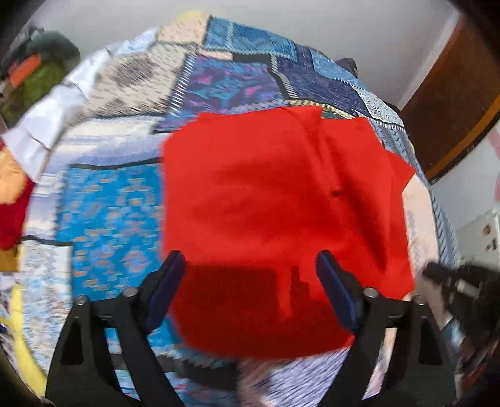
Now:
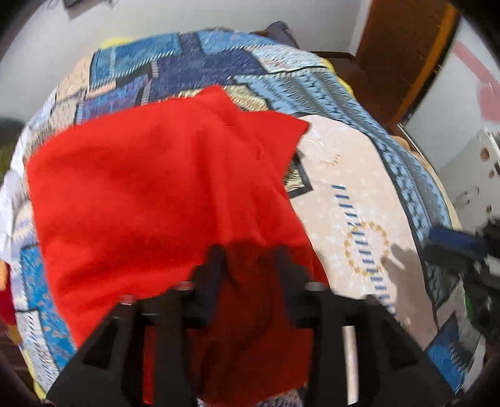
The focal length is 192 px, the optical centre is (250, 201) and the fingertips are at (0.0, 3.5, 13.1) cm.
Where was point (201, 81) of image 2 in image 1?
[336, 103]
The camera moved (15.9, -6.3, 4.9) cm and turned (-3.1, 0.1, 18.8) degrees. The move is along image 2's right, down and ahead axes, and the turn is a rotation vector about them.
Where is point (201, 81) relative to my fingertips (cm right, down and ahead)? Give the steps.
Match in image 1: (336, 103)
Lens distortion: too large to triangulate
Depth ≈ 23.7 cm
Right of the camera ≈ -7.2 cm
Down from the camera ≈ -17.8 cm
Offset = (right, down, depth) - fingertips = (-7.2, -17.8, 23.7) - (0.0, 3.5, 13.1) = (-7.2, -21.3, 10.6) cm
If I closed now, would that point be between the fingertips? no
